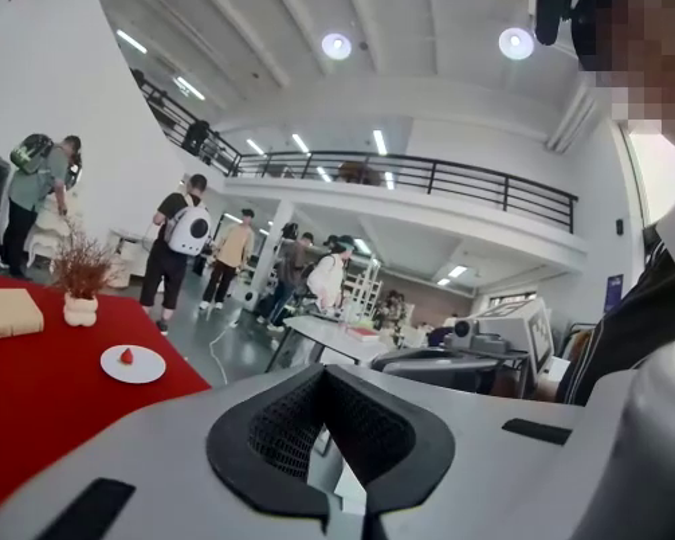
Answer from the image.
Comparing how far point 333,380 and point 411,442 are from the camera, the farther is point 333,380.
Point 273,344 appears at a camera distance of 2.62 m.
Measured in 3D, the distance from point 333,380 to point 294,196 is 4.11 m.
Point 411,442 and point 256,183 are 4.91 m apart.
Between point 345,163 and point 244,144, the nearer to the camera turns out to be point 345,163.
